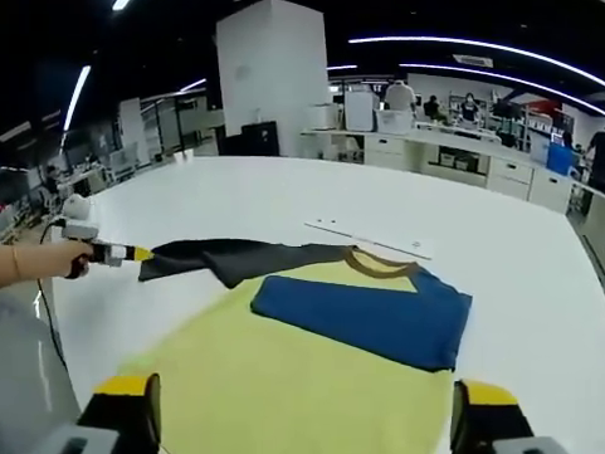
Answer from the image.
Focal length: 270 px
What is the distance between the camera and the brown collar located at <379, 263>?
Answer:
1.5 ft
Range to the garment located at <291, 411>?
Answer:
0.7 ft
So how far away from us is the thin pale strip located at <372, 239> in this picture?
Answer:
1.7 ft
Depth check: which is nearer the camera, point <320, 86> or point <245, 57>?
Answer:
point <245, 57>
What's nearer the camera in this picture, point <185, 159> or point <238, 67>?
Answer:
point <185, 159>
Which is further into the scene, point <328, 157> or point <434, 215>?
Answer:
point <328, 157>
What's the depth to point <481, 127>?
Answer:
13.8 ft
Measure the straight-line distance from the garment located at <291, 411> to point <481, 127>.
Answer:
19.1 ft
